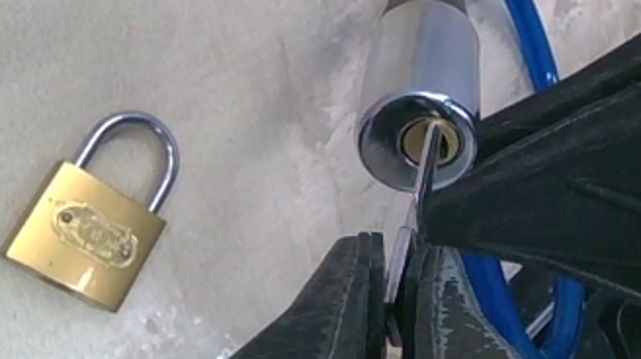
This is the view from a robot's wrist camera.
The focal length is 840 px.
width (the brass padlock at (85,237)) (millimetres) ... 35
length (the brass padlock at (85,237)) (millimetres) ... 58
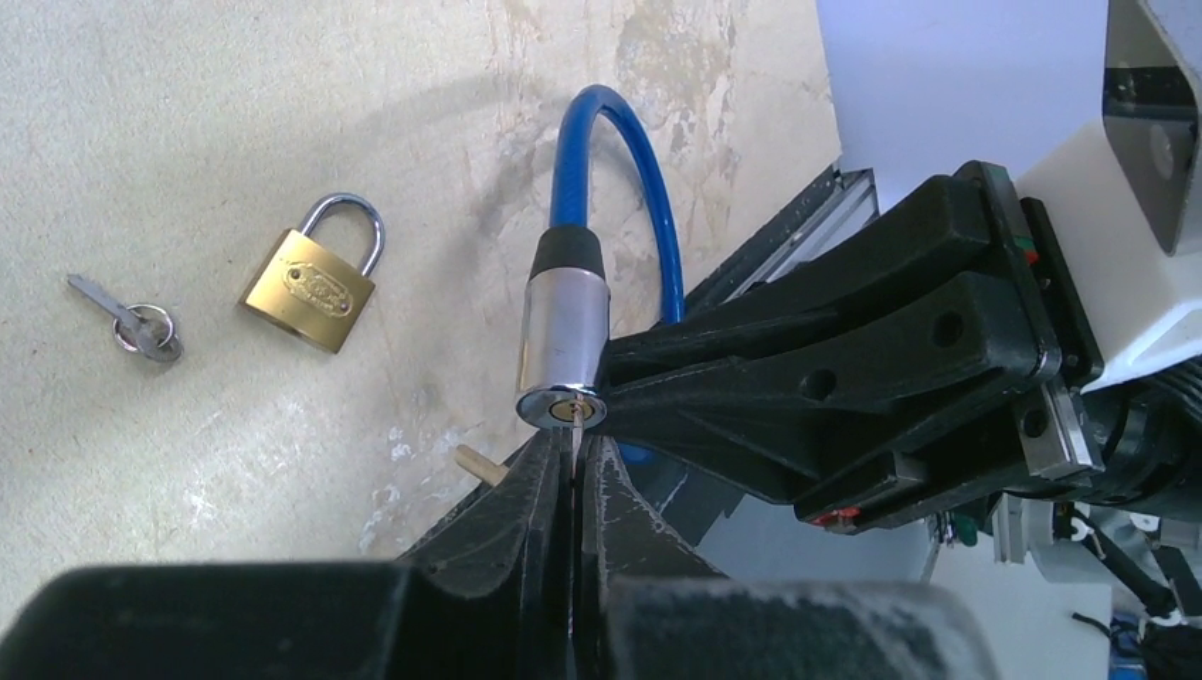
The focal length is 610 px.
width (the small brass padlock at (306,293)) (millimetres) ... 36
